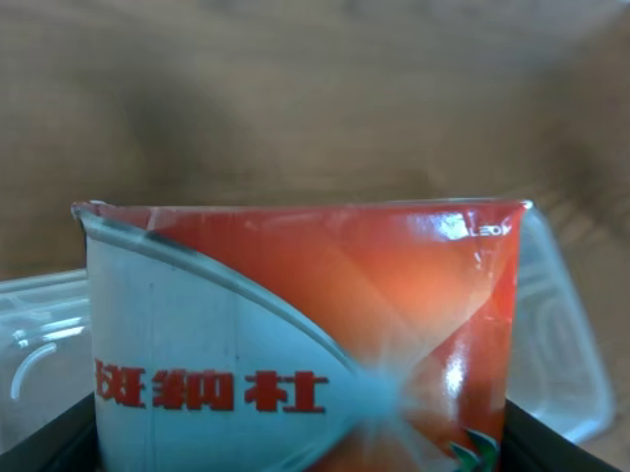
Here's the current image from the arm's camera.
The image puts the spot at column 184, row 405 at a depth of 6.1 cm.
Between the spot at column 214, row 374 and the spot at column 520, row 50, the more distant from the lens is the spot at column 520, row 50.
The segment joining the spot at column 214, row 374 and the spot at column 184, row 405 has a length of 0.7 cm.
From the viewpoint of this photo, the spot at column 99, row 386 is 6.5 cm away.
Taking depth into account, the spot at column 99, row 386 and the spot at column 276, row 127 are 28.1 cm apart.
